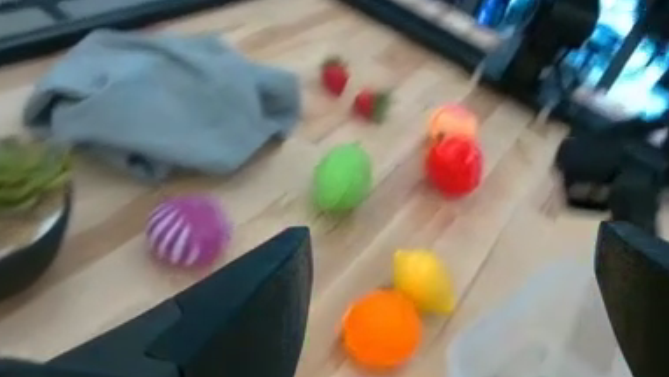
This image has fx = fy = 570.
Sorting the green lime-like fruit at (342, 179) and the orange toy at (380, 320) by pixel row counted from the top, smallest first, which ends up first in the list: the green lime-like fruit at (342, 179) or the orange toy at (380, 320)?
the green lime-like fruit

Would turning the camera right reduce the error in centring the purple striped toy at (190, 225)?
no

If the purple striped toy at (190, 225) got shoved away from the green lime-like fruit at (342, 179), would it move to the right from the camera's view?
no

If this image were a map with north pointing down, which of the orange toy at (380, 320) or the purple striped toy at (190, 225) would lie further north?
the orange toy

